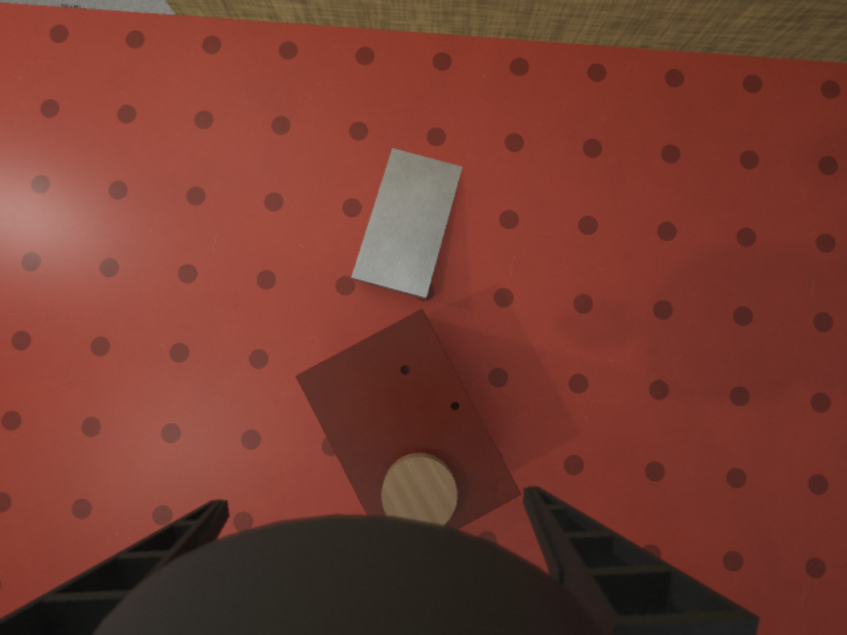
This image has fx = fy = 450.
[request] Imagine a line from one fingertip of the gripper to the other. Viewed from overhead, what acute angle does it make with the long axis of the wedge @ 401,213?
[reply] 73°.
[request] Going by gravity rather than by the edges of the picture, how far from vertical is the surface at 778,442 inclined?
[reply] 90°.
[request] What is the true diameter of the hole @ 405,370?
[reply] 5mm.
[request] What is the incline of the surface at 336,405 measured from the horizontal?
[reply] 0°.
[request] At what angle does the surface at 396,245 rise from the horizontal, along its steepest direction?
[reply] 9°.
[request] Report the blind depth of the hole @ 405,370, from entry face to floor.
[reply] 4mm.
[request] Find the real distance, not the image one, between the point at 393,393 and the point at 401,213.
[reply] 134mm.
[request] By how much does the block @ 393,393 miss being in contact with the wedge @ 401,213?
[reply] 11mm.
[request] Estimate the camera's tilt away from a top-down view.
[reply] 3°.
